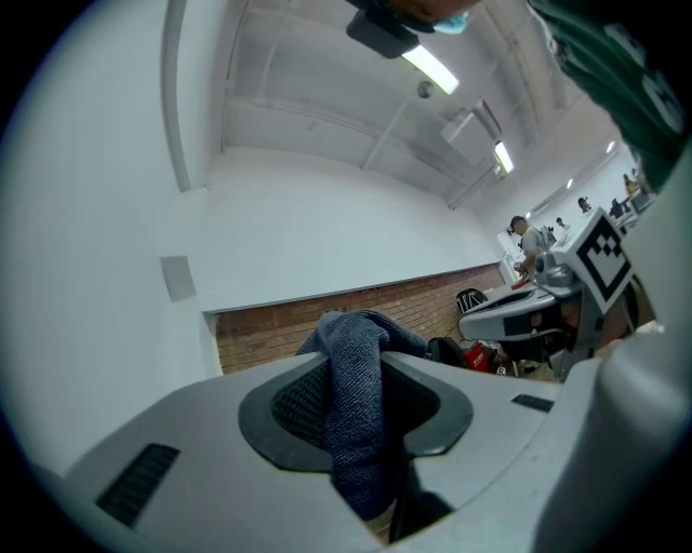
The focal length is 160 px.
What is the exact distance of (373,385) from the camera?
3.36 inches

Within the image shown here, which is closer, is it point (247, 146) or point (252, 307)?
point (252, 307)

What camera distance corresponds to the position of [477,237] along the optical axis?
291.3cm

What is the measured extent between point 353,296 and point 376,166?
1.937 m

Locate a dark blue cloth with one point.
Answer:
[356, 432]

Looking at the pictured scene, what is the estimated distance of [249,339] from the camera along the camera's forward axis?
2.848 feet

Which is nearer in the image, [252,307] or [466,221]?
[252,307]

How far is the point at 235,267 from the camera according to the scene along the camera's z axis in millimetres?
871

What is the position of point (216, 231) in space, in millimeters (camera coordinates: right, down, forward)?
(-887, -286, 899)

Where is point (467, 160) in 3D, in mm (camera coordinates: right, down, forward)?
(1671, -1614, 1722)

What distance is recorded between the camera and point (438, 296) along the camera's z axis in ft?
5.694

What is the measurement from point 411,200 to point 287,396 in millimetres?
2611

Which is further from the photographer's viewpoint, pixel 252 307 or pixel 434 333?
pixel 434 333

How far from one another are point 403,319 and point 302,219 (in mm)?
1218

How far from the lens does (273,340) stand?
92.5cm

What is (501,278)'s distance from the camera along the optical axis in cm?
304.8

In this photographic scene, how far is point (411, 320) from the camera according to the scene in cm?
142.9

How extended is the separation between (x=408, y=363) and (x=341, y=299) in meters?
1.170
